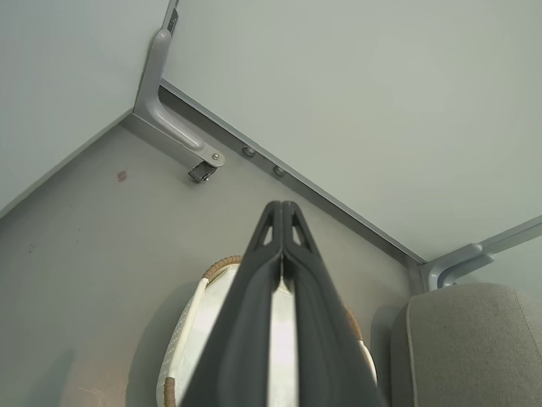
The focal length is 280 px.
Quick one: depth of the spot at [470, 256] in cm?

About 77.7 centimeters

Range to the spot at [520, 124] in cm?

About 51.8 centimeters

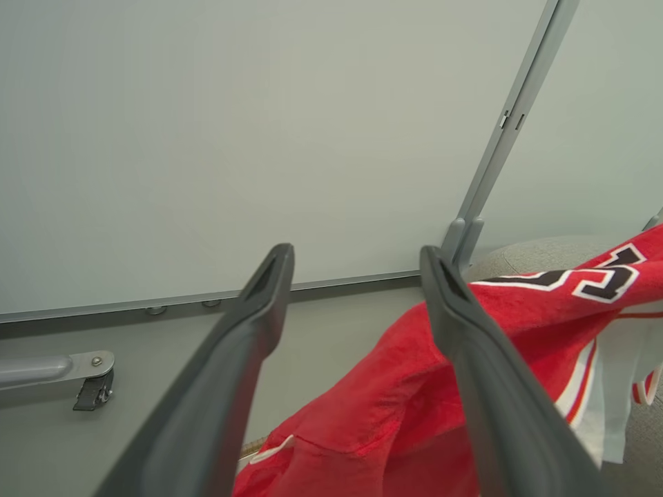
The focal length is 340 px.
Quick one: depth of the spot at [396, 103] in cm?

About 56.9 centimeters

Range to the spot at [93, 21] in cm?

About 37.2 centimeters

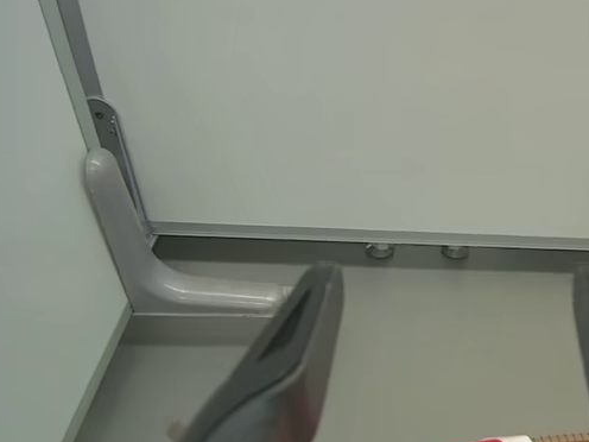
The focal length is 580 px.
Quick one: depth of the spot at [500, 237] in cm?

About 69.9 centimeters

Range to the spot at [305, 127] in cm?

About 64.1 centimeters

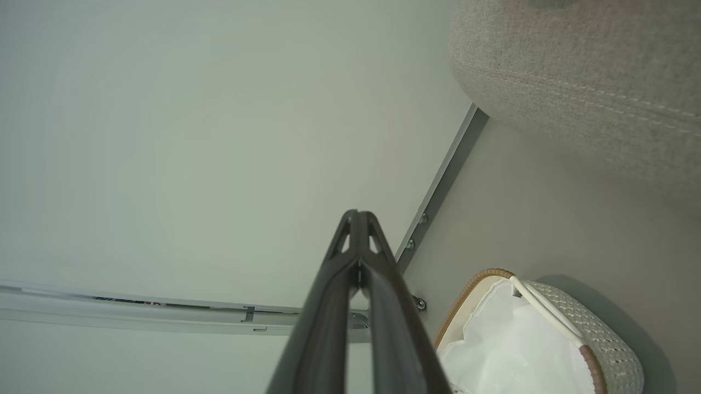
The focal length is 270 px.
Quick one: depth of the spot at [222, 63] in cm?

About 51.2 centimeters

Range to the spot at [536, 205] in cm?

About 51.1 centimeters

